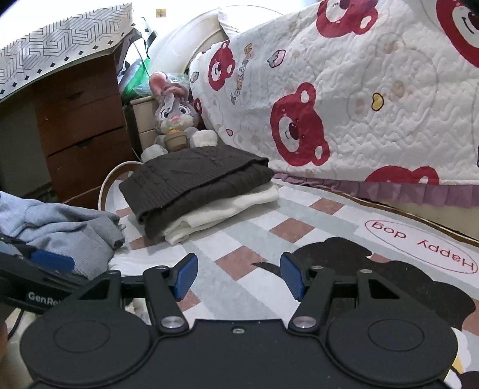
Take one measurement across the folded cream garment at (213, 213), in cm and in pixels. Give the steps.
Real size ≈ 28.8 cm
Opposite edges: (163, 236), (277, 186)
Size in pixels = √((277 - 163)² + (236 - 186)²) = 124 px
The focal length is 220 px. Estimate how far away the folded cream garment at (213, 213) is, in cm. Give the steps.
Depth = focal length · real size / size in pixels = 220 · 28.8 / 124 = 51.1 cm
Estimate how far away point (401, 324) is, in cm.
4.7
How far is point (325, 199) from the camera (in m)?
0.535
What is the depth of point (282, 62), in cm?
55.5
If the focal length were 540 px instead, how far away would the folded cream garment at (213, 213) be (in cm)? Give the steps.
Depth = focal length · real size / size in pixels = 540 · 28.8 / 124 = 125.4 cm
